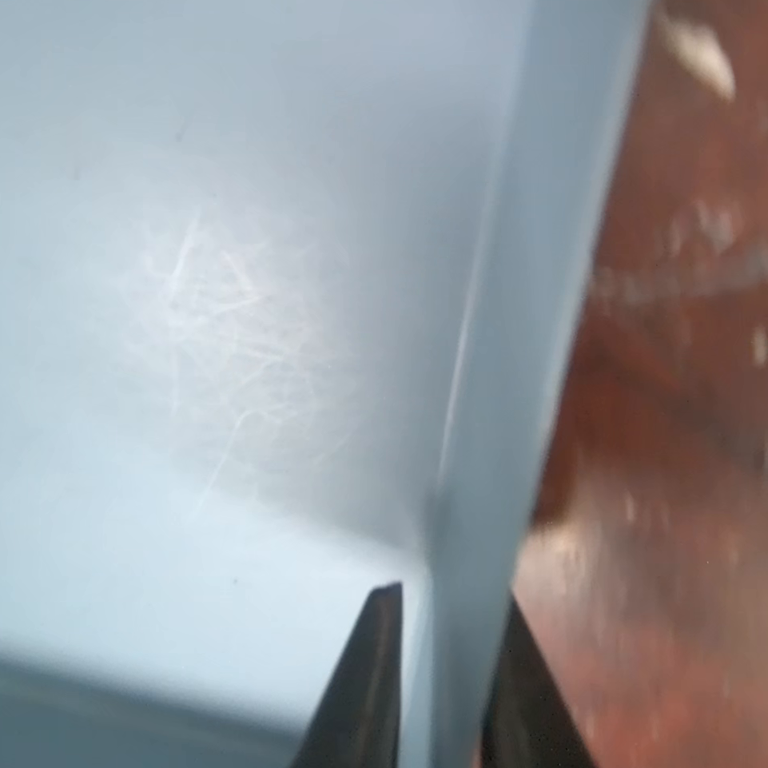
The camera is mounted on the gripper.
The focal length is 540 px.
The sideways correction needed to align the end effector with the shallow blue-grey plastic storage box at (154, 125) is 0.048 m left.
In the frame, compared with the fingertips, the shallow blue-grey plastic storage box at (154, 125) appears higher.
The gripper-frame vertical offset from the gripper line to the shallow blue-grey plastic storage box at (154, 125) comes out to 0.073 m up.
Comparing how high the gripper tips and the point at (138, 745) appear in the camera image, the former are higher.
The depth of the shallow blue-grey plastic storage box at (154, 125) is 0.089 m.
